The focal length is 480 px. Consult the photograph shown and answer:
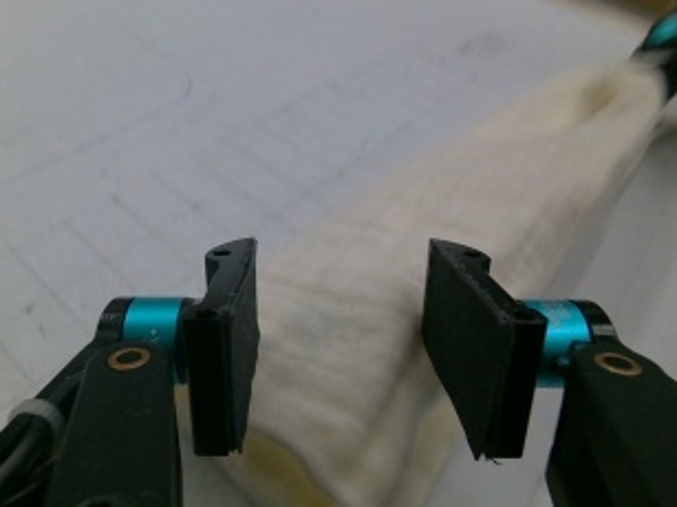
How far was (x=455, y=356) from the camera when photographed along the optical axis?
0.301 feet

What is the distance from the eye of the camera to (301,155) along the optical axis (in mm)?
217

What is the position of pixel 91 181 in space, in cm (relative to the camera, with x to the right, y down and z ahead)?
(-9.6, -2.8, 17.7)

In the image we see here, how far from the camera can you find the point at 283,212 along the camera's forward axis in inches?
7.47

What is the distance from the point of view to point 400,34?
13.09 inches

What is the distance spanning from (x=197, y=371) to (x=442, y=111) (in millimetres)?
236

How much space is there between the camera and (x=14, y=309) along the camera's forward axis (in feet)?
0.446

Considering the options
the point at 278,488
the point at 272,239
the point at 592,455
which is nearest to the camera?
the point at 592,455

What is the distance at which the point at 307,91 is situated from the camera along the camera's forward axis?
0.256 meters

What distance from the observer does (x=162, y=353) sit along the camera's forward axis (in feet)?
0.220

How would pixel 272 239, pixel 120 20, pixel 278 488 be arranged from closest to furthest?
pixel 278 488, pixel 272 239, pixel 120 20

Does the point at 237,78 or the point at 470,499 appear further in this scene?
the point at 237,78

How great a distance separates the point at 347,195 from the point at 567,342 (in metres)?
0.135

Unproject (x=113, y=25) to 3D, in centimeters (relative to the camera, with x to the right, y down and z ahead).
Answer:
(-12.9, -13.1, 26.2)

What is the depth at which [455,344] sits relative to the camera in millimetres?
93

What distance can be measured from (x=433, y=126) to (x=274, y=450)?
206mm

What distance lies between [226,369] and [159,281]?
0.094 meters

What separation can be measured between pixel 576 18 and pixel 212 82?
34.6 cm

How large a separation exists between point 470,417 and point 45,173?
0.574 feet

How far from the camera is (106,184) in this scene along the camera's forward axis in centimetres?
17.9

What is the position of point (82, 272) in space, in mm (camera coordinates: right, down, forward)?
(-84, 6, 150)

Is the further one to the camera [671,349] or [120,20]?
[120,20]

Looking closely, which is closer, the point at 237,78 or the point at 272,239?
the point at 272,239
